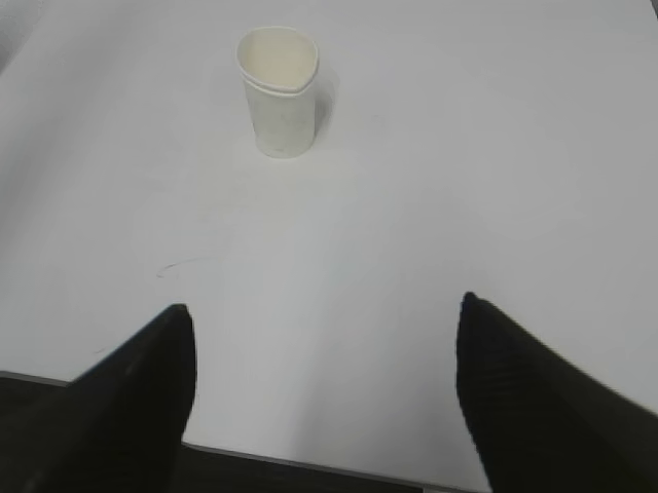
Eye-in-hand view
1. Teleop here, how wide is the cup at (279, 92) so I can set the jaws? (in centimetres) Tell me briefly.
About 5.5 cm.
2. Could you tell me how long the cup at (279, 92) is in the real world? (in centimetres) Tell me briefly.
Around 10.7 cm long.
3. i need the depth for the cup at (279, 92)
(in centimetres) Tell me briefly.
Its depth is about 38.1 cm.
